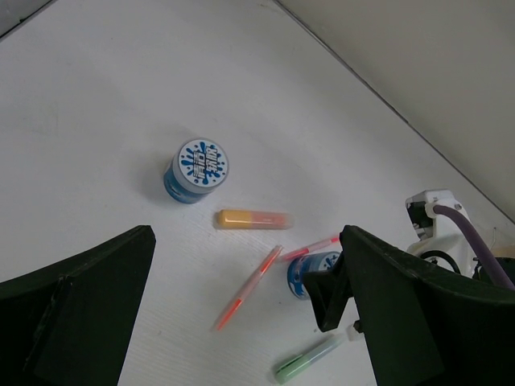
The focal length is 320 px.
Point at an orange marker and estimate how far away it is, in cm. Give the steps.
Position in the image: (269, 260)
Opposite edges: (216, 329), (279, 246)
Size in the image = √((279 − 216)² + (329 − 246)²) = 104 px
Physical size ≈ 14.1 cm
Distance from the camera = focal length × physical size / size in the image = 320 × 14.1 / 104 = 43.4 cm
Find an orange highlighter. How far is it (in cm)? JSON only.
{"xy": [229, 219], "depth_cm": 41.9}
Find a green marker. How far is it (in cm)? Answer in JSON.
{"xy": [301, 362], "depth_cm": 41.7}
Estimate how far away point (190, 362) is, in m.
0.36
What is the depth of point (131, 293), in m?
0.12
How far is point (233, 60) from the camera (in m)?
0.51
